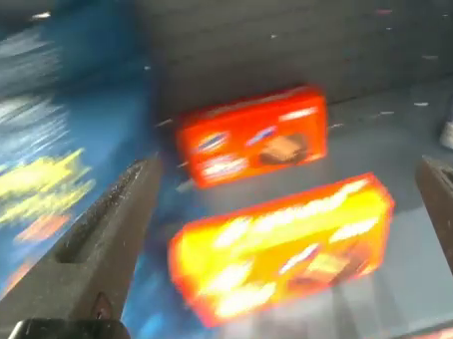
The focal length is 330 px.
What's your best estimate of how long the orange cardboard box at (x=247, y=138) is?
It's about 18.9 cm long.
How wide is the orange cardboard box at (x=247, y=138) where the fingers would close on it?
The orange cardboard box at (x=247, y=138): about 10.1 cm.
